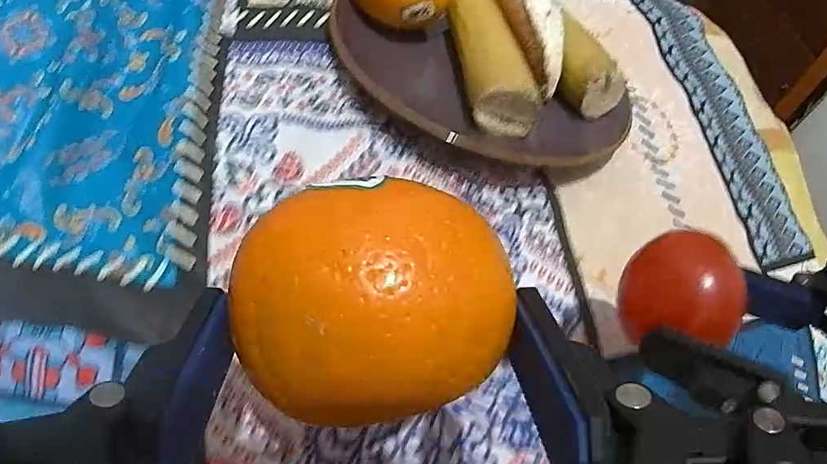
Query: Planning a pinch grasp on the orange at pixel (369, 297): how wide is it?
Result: 6.0 cm.
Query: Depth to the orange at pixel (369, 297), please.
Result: 8.9 cm.
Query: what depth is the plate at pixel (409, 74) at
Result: 27.6 cm.
